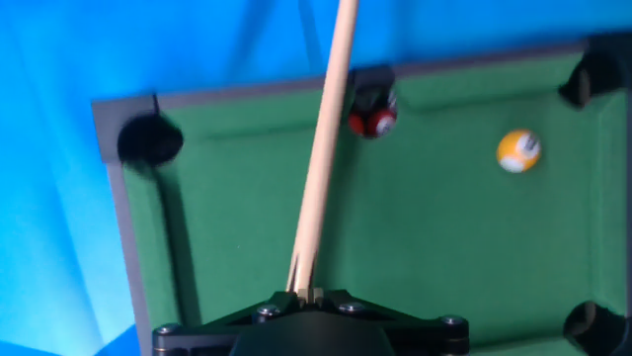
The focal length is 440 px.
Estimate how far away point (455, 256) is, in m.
0.320
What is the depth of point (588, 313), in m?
0.349
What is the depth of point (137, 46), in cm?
33.6
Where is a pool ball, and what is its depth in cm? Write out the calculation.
Location: (518, 152)
Endpoints: (504, 137), (532, 165)
Size in the image = √((532 − 504)² + (165 − 137)²) = 40 px
True size ≈ 2.5 cm
Distance from the camera = focal length × true size / size in the image = 440 × 2.5 / 40 = 27.5 cm
